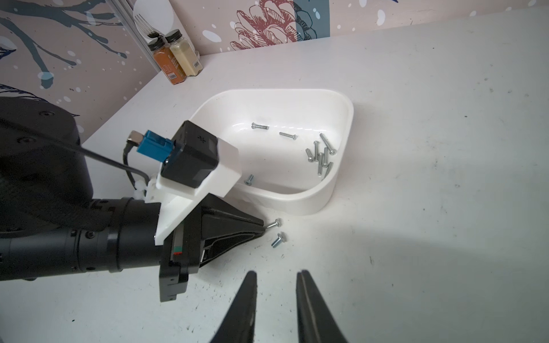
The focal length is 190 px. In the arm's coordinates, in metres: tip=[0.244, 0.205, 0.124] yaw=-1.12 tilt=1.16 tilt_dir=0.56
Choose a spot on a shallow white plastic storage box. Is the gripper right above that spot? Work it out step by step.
Shallow white plastic storage box: pixel (299, 205)
Going straight down, the gripper lands at: (306, 309)
Error right in the image ≈ 0.007 m, after correcting for the viewing angle (in raw pixels, the point is left of the landing spot)
Error up in the image ≈ 0.082 m
Image right, in the arm's axes = (cos(yaw), sin(yaw)) = (cos(-1.12), sin(-1.12)) = (0.436, -0.900)
Image up, in the arm's axes = (-sin(yaw), cos(yaw)) = (0.900, 0.436)
Move = error right * image right + error up * image up = 0.007 * (0.436, -0.900) + 0.082 * (0.900, 0.436) = (0.077, 0.029) m
Target = tip + move = (0.244, 0.205) + (0.077, 0.029) = (0.321, 0.234) m
Length of the move = sqrt(0.077^2 + 0.029^2) = 0.082 m
Lined up (within 0.02 m)? 0.082 >= 0.02, so no
